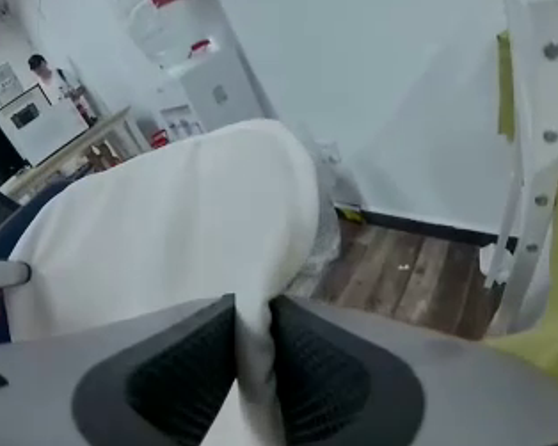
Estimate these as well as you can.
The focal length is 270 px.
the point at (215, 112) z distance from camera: 88.9cm.
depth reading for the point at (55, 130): 137.6cm.
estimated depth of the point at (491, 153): 65.7cm.
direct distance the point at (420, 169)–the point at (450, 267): 38.8cm.
